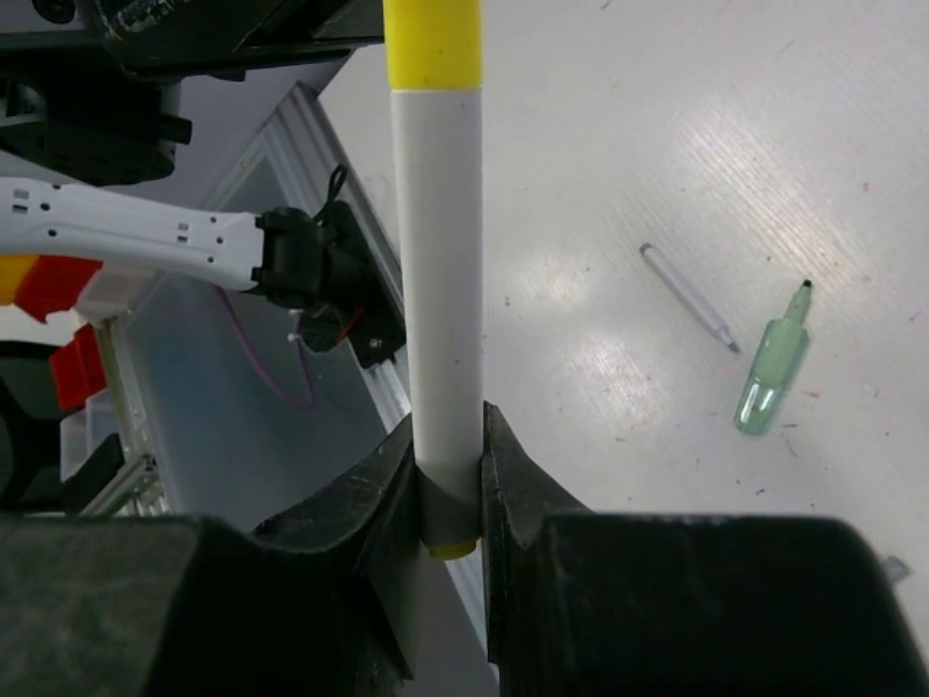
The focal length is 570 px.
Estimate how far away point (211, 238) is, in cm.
47.7
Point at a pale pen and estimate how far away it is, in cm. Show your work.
Position in the image: (436, 262)
Edge pixels: (402, 281), (482, 276)
Size in pixels = √((482 − 402)² + (281 − 276)²) = 80 px
Physical size ≈ 1.3 cm
Distance = focal length × physical size ÷ size in pixels = 570 × 1.3 ÷ 80 = 9.3 cm
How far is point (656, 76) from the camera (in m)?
0.479
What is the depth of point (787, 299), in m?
0.410
